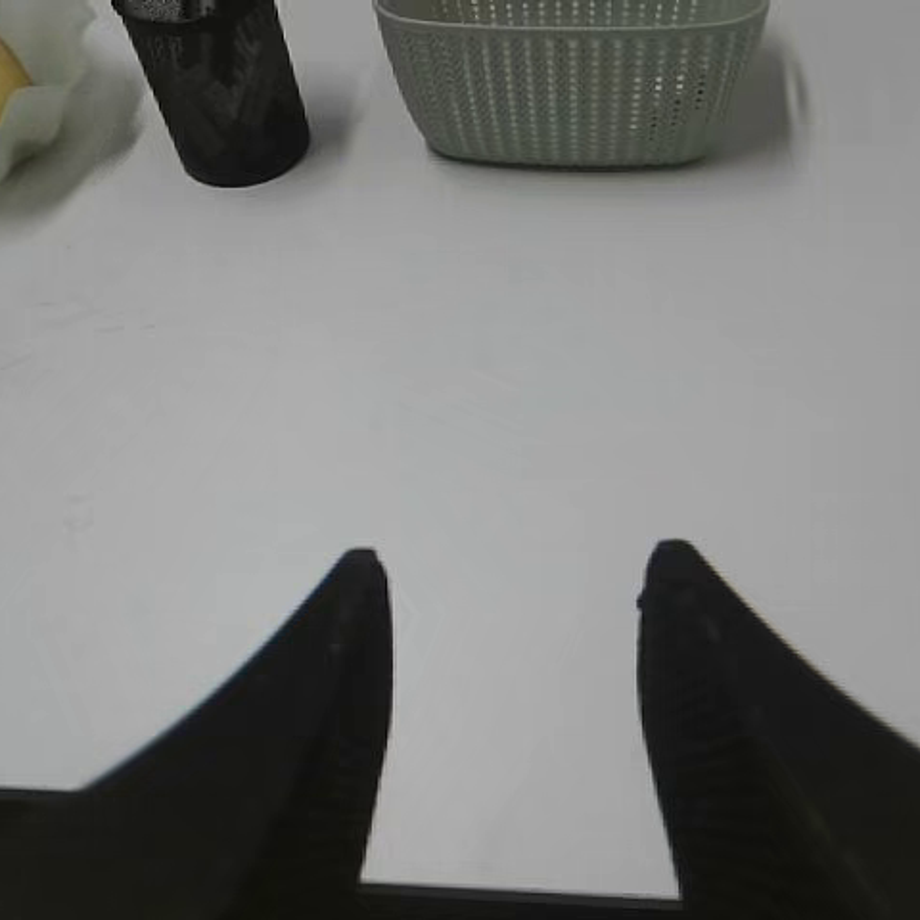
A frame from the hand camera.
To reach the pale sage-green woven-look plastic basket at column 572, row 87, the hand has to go right.
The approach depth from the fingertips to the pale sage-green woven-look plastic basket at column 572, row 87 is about 15 in.
